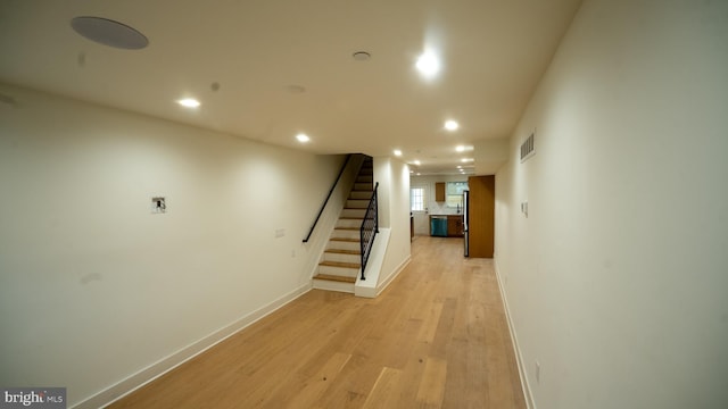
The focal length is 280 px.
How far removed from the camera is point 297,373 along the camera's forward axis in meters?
2.66

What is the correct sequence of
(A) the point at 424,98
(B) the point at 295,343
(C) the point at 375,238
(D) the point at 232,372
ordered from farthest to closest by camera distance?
1. (C) the point at 375,238
2. (B) the point at 295,343
3. (D) the point at 232,372
4. (A) the point at 424,98

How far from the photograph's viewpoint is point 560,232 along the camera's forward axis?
1434 mm

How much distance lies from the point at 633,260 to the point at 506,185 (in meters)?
3.77

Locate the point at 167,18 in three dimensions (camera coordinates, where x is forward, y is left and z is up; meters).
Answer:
(1.17, 0.80, 0.76)

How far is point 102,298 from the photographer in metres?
2.27

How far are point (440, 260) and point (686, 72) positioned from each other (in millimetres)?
6648

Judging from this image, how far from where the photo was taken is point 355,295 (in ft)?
15.3

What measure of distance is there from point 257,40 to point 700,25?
1461 millimetres

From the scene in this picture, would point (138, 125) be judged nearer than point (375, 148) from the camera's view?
Yes

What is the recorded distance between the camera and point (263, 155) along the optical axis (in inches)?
156

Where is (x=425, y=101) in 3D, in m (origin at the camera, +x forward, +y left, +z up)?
(2.26, -0.49, 0.82)

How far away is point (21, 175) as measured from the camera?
1.88 m

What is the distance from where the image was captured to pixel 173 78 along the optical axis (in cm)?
177

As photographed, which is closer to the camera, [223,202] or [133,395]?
[133,395]

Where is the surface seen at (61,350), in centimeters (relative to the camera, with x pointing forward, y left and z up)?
(205, 218, -105)

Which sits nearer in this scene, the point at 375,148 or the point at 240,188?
the point at 240,188

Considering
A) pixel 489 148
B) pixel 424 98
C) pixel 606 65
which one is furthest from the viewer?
pixel 489 148

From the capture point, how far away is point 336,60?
1552mm

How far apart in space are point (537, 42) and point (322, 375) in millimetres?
2939

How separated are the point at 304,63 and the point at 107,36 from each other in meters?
0.88

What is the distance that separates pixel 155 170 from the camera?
8.63 ft

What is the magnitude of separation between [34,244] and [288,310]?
2.80 metres
